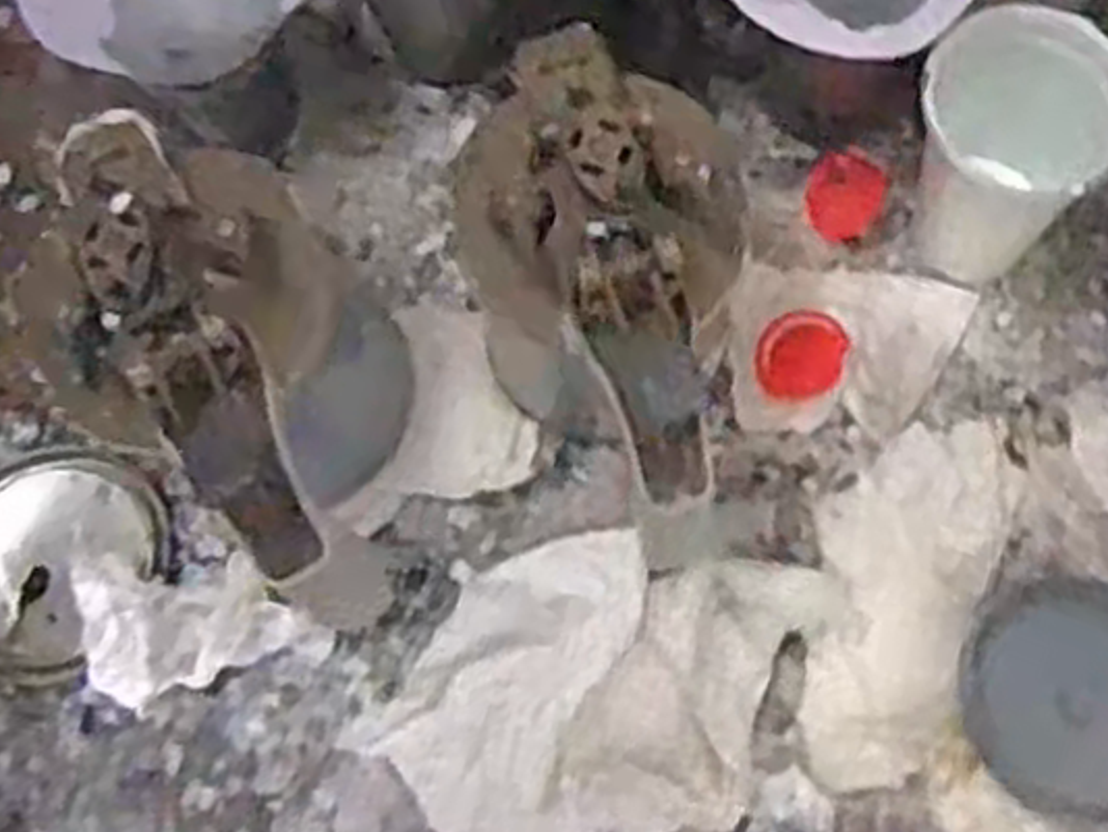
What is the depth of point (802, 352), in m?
0.705
